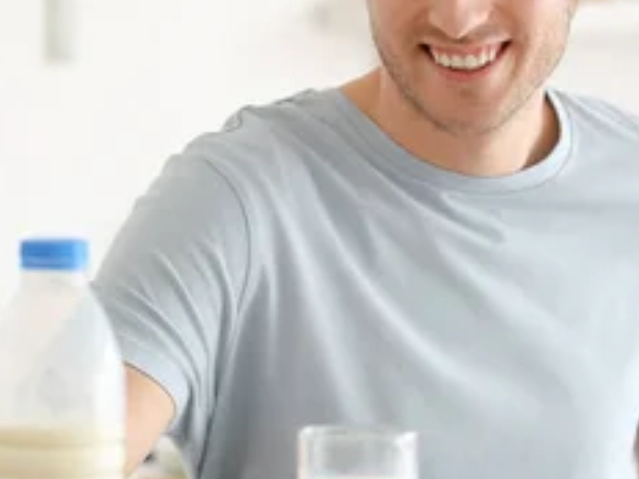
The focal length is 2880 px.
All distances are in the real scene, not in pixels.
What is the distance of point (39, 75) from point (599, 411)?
1257 mm

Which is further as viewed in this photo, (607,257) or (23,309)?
(607,257)

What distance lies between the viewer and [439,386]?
2290 millimetres

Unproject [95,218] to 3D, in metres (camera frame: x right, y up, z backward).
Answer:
(-0.27, 0.03, -3.50)

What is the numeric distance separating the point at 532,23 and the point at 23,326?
2.21ft

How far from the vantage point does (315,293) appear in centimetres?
229

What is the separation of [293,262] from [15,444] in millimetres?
637

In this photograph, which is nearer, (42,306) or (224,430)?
(42,306)

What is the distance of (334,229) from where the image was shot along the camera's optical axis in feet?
7.62

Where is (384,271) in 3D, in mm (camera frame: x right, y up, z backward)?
(52, -26, -2321)

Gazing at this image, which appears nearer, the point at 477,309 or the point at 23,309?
the point at 23,309

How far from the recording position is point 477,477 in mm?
2310

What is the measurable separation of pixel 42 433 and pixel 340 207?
2.29 feet

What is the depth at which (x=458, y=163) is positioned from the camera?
7.75ft

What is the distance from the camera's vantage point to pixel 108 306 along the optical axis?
213 cm

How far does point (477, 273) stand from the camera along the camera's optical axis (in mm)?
2332

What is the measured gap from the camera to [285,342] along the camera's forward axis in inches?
90.3

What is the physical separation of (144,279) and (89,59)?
4.40 feet

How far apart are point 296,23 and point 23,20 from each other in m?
0.49

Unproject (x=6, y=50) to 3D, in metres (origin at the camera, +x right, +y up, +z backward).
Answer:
(-0.37, 0.22, -3.38)

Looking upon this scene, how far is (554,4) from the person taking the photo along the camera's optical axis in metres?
2.22
